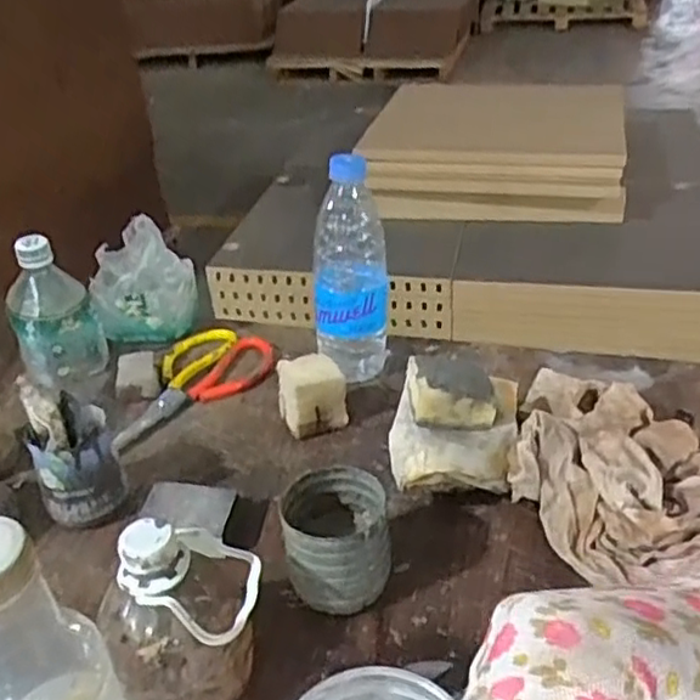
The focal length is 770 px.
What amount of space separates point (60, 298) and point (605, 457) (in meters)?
0.521

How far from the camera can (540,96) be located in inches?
68.12

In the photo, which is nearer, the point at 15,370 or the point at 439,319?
the point at 15,370

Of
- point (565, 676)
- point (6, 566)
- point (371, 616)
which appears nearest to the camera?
point (565, 676)

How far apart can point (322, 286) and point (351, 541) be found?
0.874ft

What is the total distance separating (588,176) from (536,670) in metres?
1.391

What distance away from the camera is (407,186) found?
5.009 ft

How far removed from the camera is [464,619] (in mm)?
507

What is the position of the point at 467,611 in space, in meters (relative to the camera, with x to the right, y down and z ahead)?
(0.078, 0.175, 0.511)

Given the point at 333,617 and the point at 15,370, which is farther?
the point at 15,370

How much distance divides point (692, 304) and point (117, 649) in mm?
1177

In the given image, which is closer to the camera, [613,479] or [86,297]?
[613,479]

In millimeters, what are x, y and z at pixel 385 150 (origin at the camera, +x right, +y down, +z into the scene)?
(75, -419, 1609)

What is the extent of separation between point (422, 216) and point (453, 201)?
88 mm

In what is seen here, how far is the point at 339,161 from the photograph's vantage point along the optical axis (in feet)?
2.078

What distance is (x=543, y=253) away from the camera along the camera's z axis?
167.2cm

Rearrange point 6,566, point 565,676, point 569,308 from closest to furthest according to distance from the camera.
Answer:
point 565,676 < point 6,566 < point 569,308

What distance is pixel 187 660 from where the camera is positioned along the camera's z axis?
43.9 cm

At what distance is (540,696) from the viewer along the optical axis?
0.634ft

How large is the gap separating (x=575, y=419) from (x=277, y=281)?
0.944 meters

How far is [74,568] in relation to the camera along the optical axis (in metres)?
0.569

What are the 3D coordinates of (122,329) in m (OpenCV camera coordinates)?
(-0.226, -0.020, 0.767)

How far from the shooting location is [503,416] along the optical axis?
0.585 m
